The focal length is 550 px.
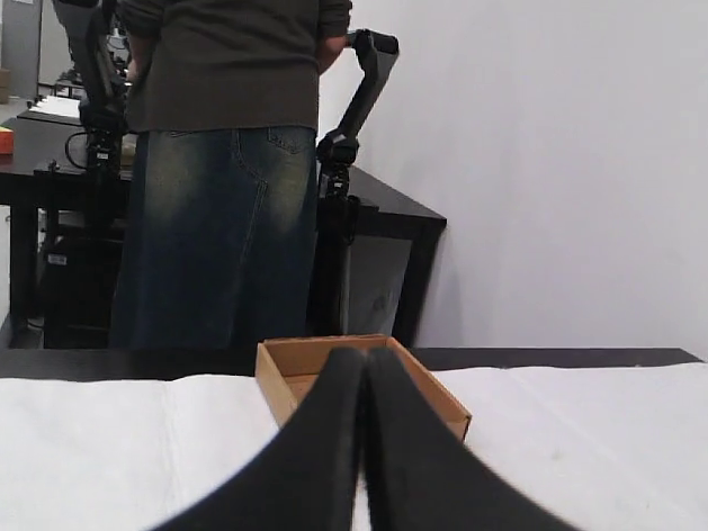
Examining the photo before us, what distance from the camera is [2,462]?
39.5 cm

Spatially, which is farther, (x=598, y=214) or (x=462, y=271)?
(x=462, y=271)

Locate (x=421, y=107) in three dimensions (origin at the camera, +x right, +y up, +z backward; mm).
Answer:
(205, 481, -1671)

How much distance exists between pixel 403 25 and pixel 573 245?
41.60 inches

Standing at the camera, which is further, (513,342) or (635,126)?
(513,342)

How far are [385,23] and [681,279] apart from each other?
56.02 inches

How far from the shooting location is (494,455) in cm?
49.9

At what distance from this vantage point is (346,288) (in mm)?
2129

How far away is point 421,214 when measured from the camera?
60.22 inches

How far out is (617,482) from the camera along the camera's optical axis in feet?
1.611

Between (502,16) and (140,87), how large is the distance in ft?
2.766

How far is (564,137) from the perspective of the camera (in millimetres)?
1119

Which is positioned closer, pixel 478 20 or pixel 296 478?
pixel 296 478

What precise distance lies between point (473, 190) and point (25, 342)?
145.8cm

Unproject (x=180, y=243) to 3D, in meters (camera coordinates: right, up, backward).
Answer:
(-0.316, 0.040, -1.016)

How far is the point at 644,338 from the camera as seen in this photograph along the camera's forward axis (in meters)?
0.954

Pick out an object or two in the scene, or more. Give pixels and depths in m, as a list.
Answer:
- tabletop (582, 446): 0.536 m

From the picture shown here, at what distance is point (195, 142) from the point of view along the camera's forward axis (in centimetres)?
97.4
